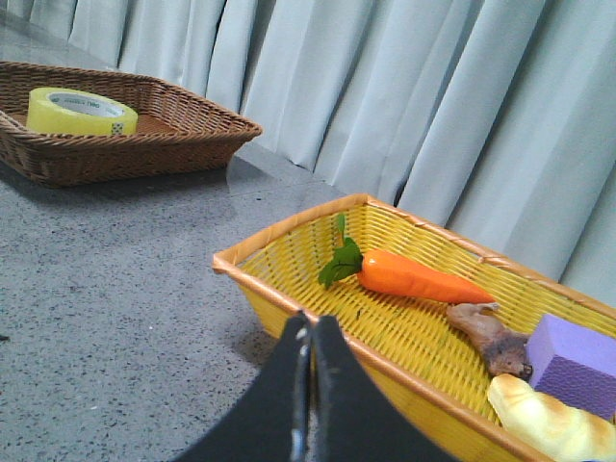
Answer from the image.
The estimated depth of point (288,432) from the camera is 6.8cm.
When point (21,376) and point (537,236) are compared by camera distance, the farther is point (537,236).
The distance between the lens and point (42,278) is 34.3cm.
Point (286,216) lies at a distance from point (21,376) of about 36.5cm.
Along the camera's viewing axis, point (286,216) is 59.2cm out.
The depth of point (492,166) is 65.4cm.
